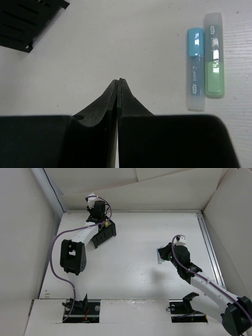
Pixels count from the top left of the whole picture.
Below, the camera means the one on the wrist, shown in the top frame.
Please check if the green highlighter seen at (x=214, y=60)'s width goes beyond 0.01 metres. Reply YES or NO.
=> YES.
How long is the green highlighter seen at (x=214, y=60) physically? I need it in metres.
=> 0.120 metres.
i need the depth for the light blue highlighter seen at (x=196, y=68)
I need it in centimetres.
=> 25.0 centimetres.
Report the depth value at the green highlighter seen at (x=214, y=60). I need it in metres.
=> 0.239 metres.
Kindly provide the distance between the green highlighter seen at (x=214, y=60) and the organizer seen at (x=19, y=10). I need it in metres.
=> 0.407 metres.
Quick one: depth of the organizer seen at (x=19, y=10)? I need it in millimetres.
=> 400 millimetres.
